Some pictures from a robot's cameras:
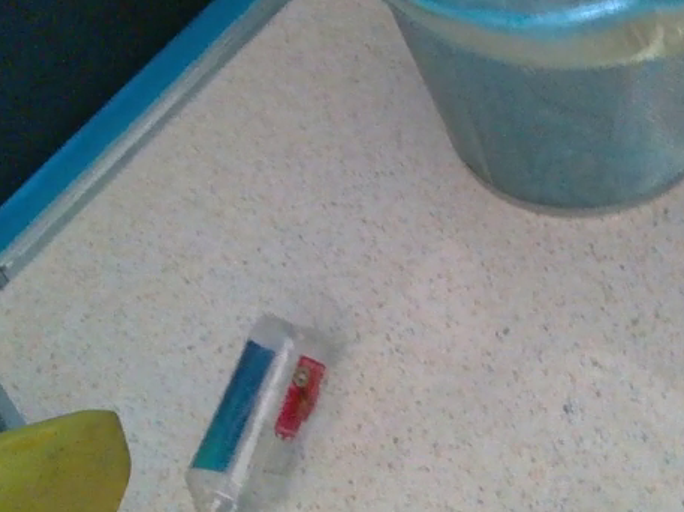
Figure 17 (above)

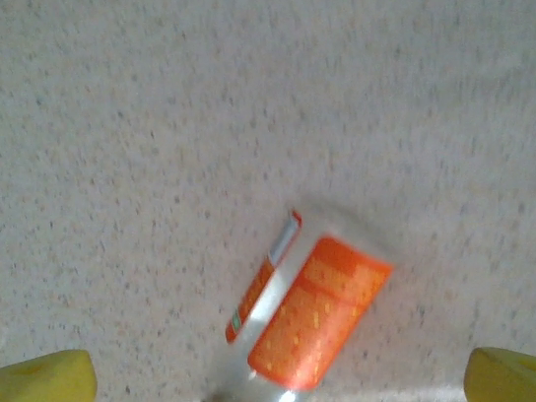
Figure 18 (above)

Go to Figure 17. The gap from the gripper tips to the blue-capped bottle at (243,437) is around 31.0 cm.
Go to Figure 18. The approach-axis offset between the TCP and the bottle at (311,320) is 6.9 cm.
